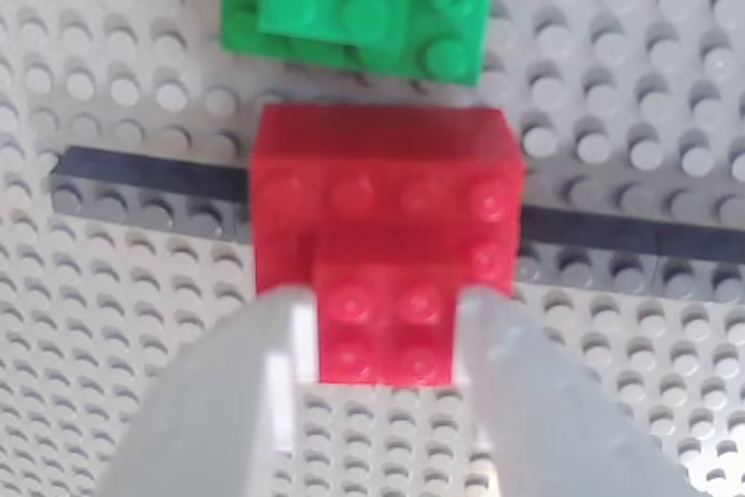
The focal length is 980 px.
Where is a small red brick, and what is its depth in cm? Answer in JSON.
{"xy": [385, 302], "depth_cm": 11.6}
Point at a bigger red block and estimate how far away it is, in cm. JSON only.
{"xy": [385, 173], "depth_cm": 12.0}
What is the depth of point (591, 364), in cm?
16.3
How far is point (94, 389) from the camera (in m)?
0.195
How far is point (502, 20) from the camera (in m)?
0.136
